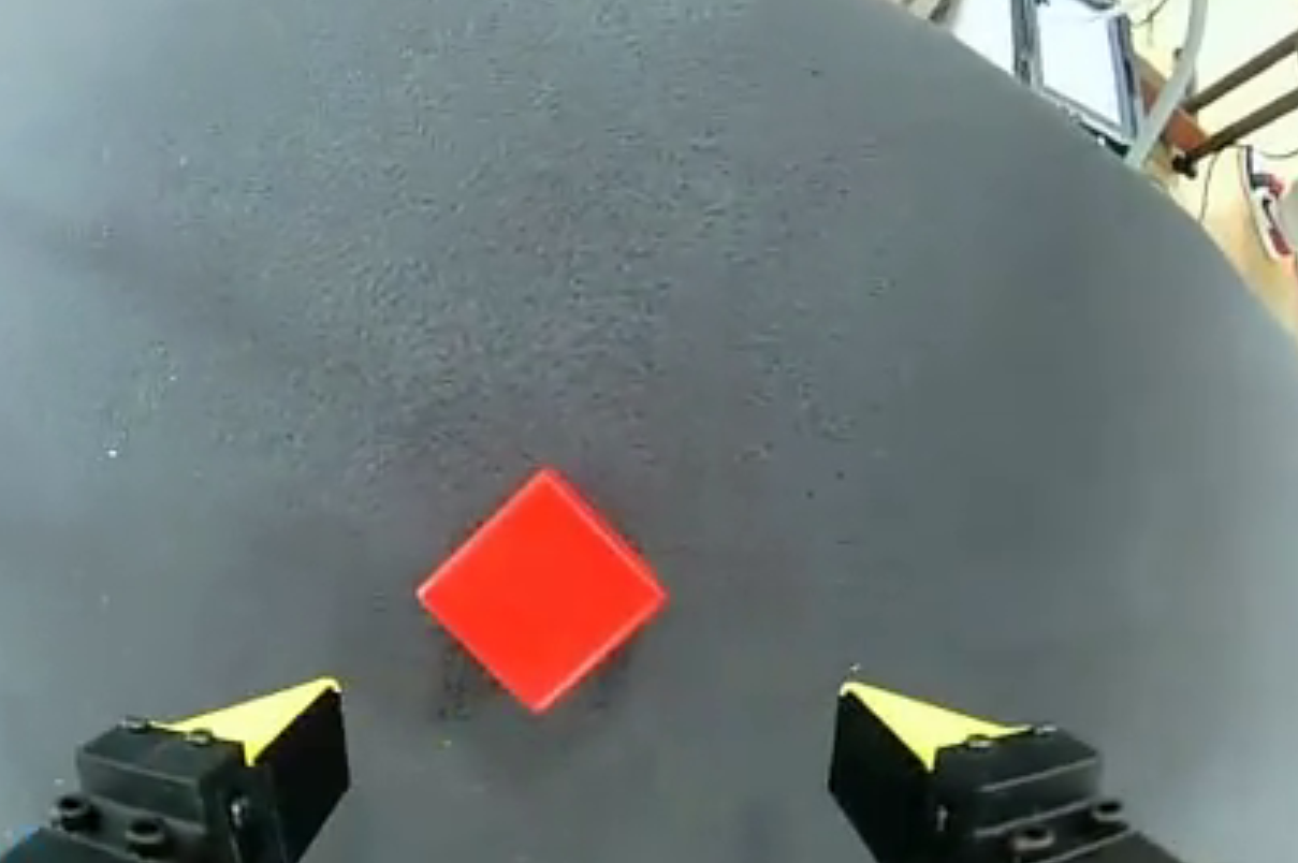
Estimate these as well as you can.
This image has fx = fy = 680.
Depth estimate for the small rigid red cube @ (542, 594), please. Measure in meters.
0.11
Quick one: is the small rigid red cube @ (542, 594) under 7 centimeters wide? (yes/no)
Yes.
